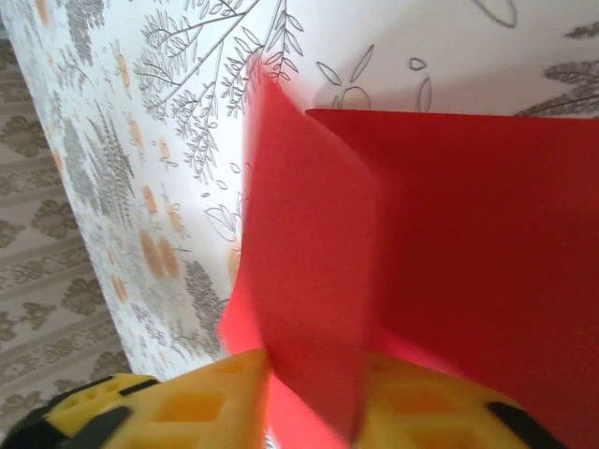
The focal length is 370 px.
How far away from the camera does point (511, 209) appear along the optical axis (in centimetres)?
6.6

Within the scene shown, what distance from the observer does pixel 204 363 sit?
10.10 inches

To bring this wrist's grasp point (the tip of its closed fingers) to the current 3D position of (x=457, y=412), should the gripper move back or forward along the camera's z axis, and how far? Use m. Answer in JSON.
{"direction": "back", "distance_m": 0.032}

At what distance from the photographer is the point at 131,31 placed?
0.582 ft

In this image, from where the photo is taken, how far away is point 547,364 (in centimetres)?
6.9

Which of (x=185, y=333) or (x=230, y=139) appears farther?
(x=185, y=333)

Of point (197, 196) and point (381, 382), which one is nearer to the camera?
point (381, 382)

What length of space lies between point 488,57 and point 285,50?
56mm

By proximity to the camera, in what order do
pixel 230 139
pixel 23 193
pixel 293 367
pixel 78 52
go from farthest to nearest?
pixel 23 193 > pixel 78 52 > pixel 230 139 > pixel 293 367

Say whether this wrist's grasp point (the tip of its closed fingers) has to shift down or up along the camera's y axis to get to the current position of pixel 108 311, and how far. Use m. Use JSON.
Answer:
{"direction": "down", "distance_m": 0.122}

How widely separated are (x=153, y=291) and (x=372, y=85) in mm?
279

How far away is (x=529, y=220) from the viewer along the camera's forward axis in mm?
65

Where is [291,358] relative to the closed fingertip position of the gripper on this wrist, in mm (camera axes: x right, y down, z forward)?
(-4, -1, 1)

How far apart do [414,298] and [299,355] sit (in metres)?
0.03

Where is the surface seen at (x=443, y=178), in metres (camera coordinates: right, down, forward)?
(0.029, -0.009, 0.074)

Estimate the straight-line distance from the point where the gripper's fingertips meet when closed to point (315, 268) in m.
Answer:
0.02

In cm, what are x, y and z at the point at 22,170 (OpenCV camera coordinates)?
(-45.5, -8.7, 58.8)

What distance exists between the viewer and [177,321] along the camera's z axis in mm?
275

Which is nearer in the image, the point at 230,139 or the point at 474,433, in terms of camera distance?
the point at 474,433

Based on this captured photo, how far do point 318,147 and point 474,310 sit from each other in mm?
54

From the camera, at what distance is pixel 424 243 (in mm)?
80

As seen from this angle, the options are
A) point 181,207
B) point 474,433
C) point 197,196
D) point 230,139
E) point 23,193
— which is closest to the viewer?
point 474,433

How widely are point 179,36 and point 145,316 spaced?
11.79 inches

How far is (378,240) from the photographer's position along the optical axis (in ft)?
0.29

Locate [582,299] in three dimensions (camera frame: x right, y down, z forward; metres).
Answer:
(0.048, 0.013, 0.062)

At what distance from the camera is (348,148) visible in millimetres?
91
